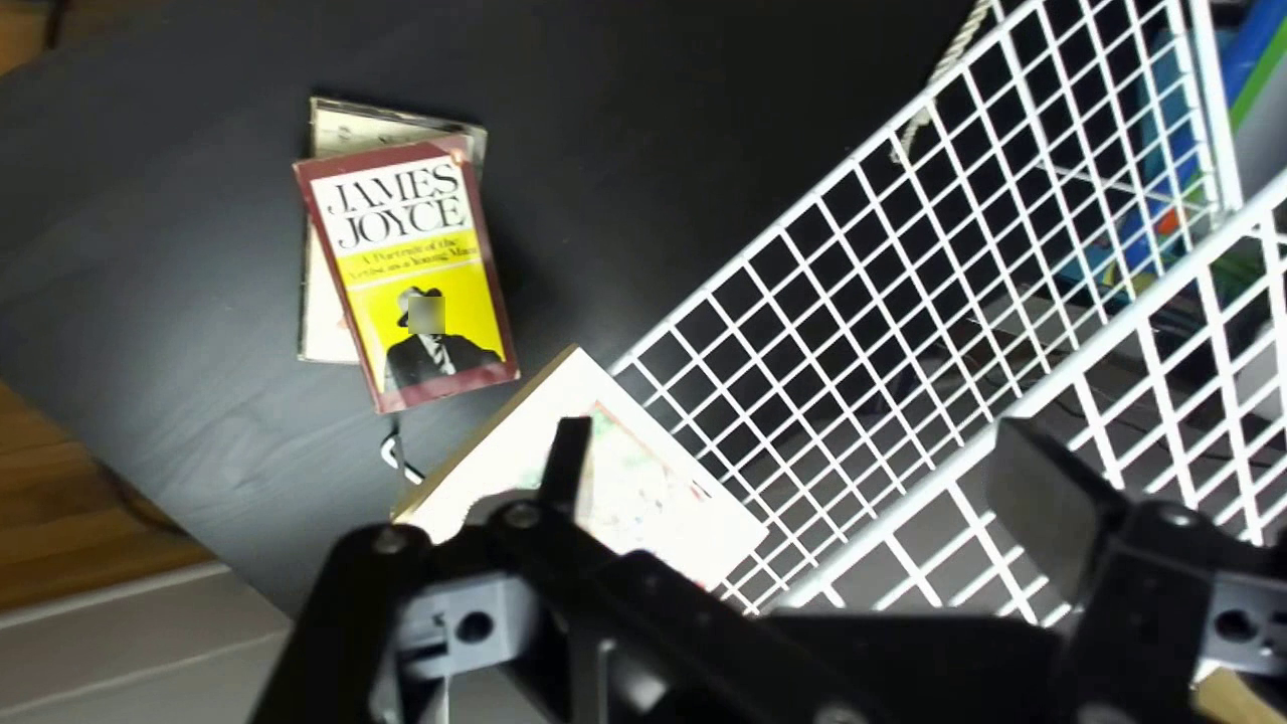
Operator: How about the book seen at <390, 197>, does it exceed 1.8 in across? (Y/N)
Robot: Y
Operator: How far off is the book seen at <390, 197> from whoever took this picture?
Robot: 18.9 in
